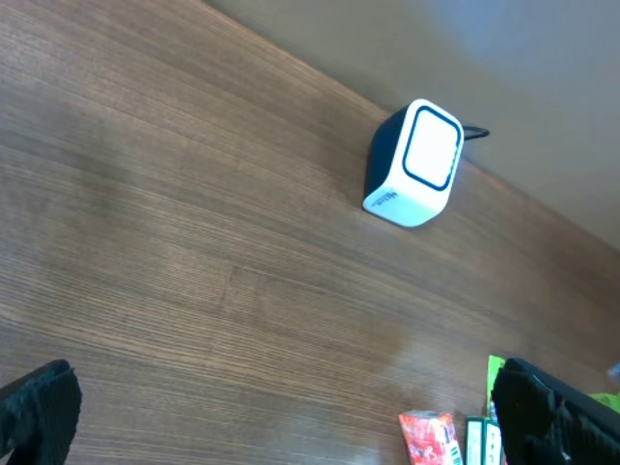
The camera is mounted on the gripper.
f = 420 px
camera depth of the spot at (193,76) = 42.8 centimetres.
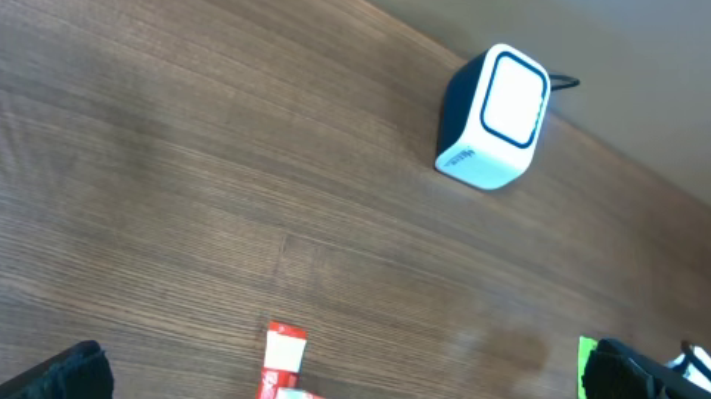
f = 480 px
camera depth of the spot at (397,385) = 40.5 centimetres.
